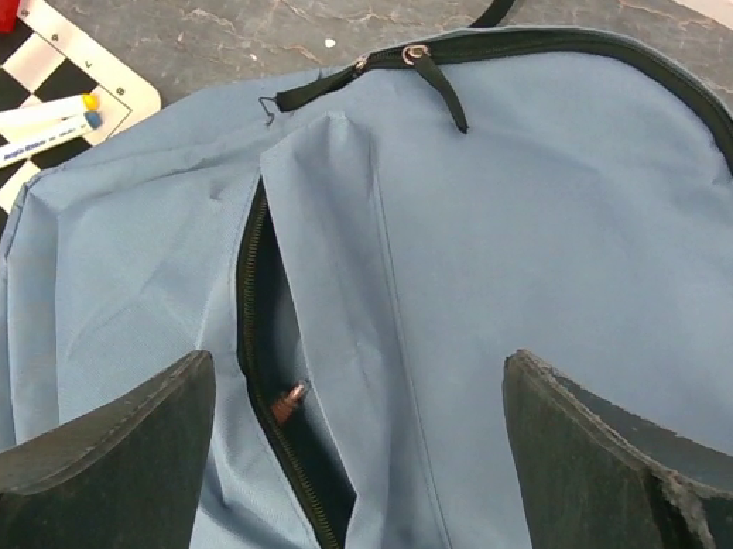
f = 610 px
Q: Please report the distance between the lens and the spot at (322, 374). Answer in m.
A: 0.254
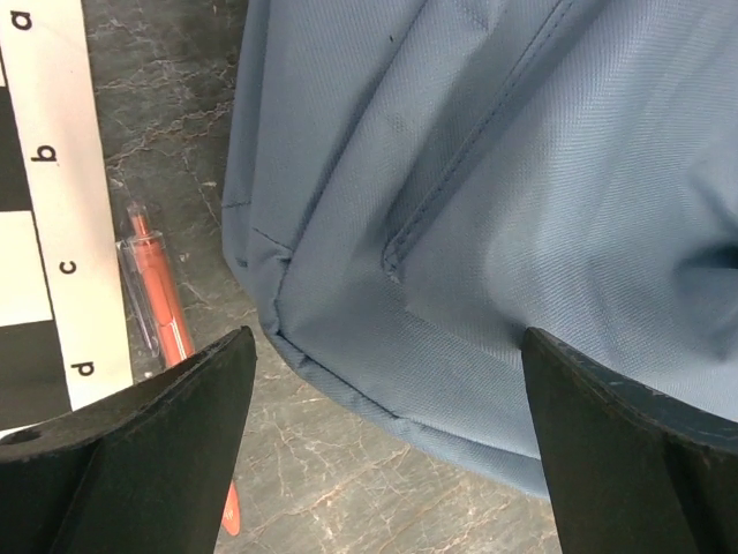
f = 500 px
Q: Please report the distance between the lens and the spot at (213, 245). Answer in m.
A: 0.192
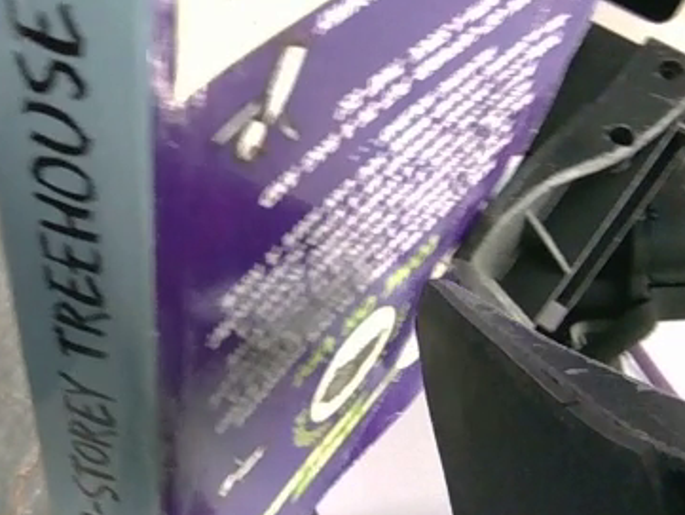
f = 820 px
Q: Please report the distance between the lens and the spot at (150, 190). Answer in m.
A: 0.072
